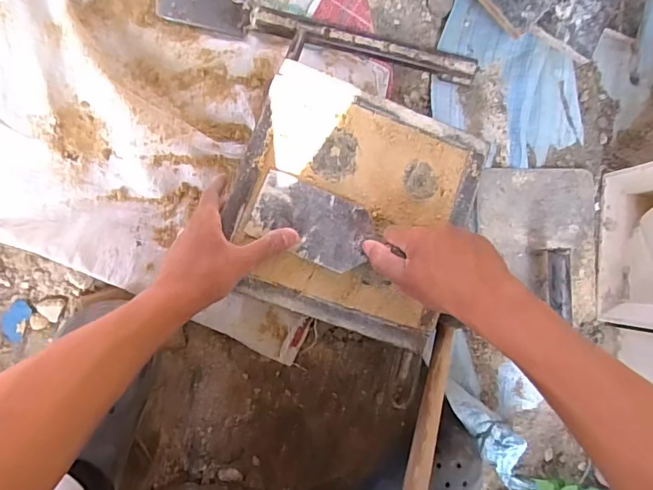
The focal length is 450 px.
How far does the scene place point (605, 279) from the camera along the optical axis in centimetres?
60.3

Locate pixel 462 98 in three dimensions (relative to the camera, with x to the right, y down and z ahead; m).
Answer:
(0.182, -0.196, 0.607)

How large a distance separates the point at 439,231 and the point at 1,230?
1.473ft

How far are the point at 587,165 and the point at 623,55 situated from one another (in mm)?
170

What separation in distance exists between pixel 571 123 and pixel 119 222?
589 millimetres

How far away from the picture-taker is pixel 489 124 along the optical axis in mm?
605

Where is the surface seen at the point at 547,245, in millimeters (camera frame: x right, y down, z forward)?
(294, 0, 604)

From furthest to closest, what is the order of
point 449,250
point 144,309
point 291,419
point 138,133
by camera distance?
point 291,419 > point 138,133 > point 449,250 > point 144,309

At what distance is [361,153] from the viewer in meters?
0.467

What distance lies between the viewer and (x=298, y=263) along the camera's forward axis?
17.72 inches

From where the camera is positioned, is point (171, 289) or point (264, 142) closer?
point (171, 289)

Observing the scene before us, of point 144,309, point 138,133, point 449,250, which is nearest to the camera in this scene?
point 144,309

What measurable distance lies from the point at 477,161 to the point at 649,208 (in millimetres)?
253

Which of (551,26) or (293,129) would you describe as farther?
(551,26)

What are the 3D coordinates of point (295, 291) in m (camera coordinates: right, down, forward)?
(-0.031, 0.045, 0.447)

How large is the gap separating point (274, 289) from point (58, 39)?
14.17 inches

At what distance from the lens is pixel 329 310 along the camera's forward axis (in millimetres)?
452

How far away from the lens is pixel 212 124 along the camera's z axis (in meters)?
0.555

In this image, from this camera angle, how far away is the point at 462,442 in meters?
0.536

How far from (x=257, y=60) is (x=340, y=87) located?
148 millimetres

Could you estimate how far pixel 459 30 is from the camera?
1.989 ft

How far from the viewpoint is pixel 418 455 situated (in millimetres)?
484

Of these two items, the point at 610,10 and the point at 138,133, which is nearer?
the point at 138,133
